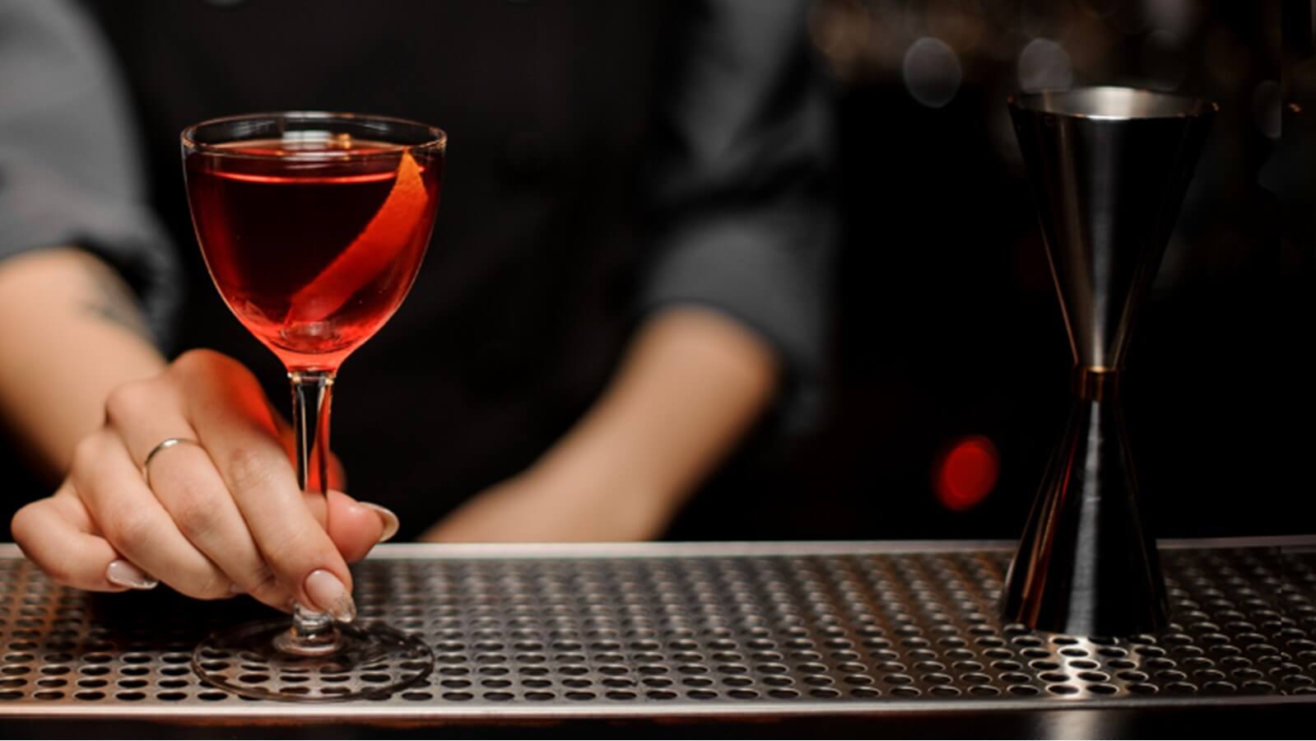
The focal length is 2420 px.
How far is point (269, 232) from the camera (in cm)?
60.1
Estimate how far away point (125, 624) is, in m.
0.643
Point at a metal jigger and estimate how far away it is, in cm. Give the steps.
Position in the image: (1100, 296)
Opposite edges: (1081, 632), (1112, 91)
Apparent size = sqrt((1112 - 1081)**2 + (632 - 91)**2) = 542 px
Actual size ~ 14.0 cm
Distance from the camera = focal length * actual size / apparent size = 2420 * 14.0 / 542 = 62.5 cm
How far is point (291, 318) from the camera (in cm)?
61.4
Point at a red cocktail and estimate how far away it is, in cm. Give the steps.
Position in the image: (313, 307)
Opposite edges: (313, 114), (313, 698)
Apparent size = 698 - 114 = 584 px
Actual size ~ 14.7 cm
Distance from the camera = focal length * actual size / apparent size = 2420 * 14.7 / 584 = 60.9 cm
